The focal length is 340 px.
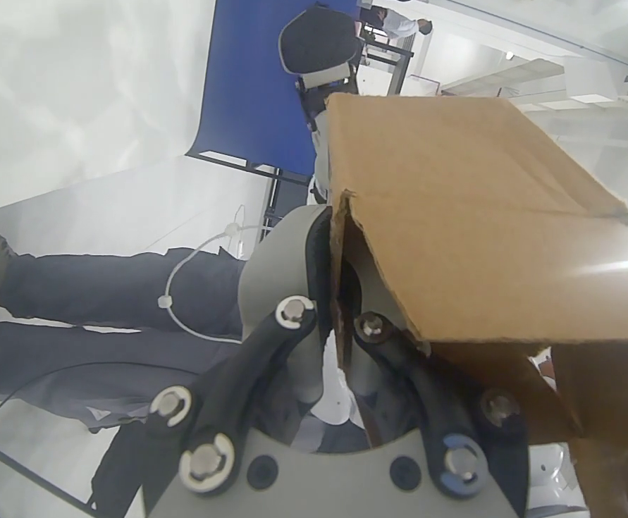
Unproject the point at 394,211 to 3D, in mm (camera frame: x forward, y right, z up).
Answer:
(92, 22, 13)

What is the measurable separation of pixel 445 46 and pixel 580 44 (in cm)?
225.5

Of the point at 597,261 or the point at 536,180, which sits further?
the point at 536,180

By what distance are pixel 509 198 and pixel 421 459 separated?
0.075 m

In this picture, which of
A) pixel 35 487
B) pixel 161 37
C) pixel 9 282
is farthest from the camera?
pixel 35 487

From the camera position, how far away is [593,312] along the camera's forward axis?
0.071m

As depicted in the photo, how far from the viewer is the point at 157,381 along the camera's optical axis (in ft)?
2.244

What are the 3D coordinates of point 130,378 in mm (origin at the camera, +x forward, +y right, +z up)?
(688, -360, -234)

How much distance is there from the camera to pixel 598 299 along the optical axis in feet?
0.241

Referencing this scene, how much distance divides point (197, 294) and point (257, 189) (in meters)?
3.330

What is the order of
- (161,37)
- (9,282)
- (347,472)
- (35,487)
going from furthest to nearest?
(35,487) > (9,282) > (161,37) > (347,472)

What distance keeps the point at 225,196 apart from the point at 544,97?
5.785 metres

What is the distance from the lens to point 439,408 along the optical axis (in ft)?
0.228

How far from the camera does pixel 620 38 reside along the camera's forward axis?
4.263 metres

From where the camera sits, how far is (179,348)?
729mm

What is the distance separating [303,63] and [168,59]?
232 millimetres

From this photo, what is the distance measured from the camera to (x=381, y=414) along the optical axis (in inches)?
3.50

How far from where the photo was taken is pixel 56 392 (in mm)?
697

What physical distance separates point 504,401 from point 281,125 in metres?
0.561

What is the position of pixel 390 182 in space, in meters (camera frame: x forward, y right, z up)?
(0.099, 0.023, 0.023)

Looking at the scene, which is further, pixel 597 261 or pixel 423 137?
pixel 423 137

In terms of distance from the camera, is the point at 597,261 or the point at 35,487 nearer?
the point at 597,261

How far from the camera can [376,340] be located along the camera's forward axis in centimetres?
8.6
